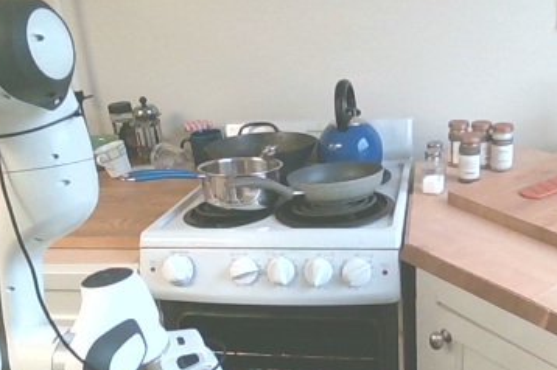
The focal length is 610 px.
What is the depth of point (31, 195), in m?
0.69
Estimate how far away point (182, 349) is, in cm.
89.1
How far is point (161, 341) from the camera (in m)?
0.86
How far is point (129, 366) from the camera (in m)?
0.78
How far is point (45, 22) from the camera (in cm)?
58.4
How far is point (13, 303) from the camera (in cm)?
77.1
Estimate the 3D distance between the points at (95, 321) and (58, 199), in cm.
17.1
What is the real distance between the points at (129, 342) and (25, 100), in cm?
32.9
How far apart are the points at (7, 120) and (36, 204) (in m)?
0.10
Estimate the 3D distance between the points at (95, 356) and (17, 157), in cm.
25.3
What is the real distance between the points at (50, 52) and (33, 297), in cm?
35.5
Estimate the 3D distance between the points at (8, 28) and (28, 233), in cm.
25.3
